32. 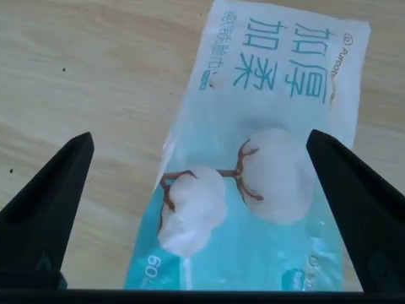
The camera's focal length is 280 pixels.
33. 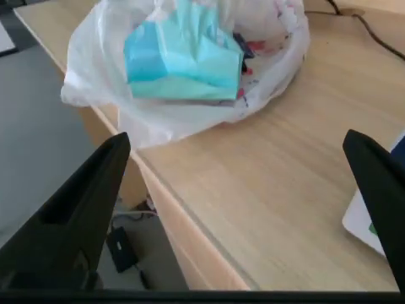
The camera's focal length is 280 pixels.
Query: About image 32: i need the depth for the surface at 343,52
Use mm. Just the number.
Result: 172
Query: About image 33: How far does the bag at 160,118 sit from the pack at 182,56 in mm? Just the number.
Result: 55
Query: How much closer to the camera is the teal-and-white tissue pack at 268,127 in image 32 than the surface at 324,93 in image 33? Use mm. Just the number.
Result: 152
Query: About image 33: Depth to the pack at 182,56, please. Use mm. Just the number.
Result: 229
